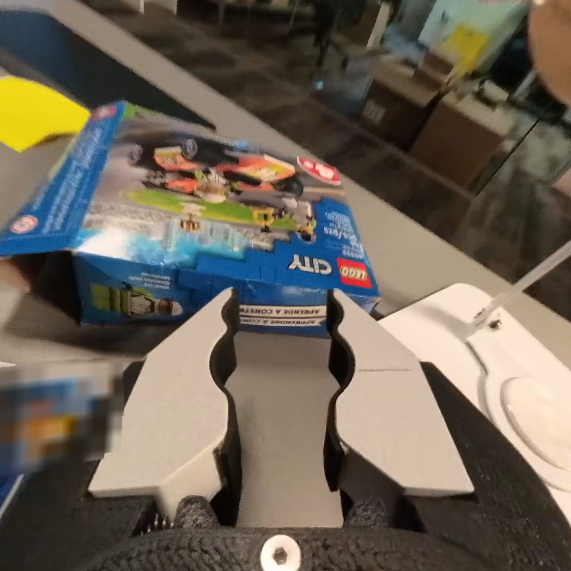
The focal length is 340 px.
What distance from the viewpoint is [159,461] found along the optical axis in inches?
2.53

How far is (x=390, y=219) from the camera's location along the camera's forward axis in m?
0.350

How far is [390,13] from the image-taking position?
4671mm

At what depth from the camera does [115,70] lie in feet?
1.220

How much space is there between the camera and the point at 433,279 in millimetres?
302

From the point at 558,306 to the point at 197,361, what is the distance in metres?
2.166

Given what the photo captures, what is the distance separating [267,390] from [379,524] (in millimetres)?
130

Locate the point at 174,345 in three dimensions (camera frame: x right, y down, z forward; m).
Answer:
(-0.033, 0.019, 0.098)

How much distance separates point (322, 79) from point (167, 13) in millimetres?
1328

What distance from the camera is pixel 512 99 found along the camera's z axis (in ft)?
15.957

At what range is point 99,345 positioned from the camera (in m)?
0.167

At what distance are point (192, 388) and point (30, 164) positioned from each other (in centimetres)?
24.1

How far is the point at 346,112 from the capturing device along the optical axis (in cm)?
272.8

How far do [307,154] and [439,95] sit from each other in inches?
103.66

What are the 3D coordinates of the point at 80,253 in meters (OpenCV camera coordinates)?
(-0.087, -0.012, 0.146)

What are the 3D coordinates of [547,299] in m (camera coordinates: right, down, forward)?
(1.345, 0.091, 1.747)

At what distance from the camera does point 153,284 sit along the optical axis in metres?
0.162
